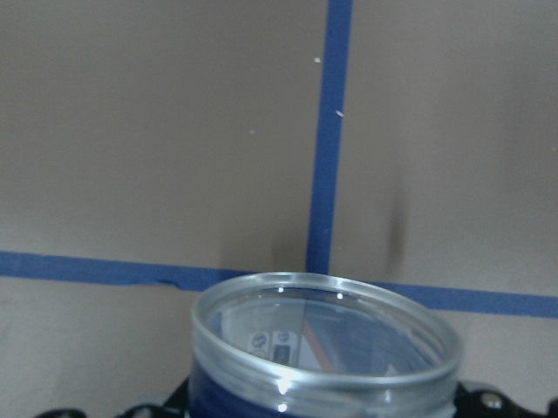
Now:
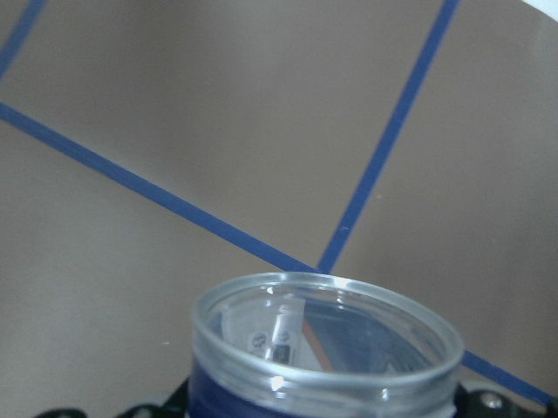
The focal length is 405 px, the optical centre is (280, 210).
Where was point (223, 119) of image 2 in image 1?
out of view
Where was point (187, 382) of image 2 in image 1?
on the gripper
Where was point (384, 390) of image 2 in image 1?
moved
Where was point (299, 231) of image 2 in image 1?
out of view
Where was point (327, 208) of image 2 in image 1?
out of view
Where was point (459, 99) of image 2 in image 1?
out of view
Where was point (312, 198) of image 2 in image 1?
out of view
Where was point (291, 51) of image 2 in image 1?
out of view
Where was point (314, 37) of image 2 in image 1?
out of view
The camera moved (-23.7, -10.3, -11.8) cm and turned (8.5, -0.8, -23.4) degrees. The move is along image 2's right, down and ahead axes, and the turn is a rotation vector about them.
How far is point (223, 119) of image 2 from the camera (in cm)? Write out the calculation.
Match in image 1: out of view, so can't triangulate
Depth ≈ 27.3 cm
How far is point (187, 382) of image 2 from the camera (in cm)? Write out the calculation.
Match in image 1: it moves with the camera, so can't triangulate
Depth ≈ 12.3 cm
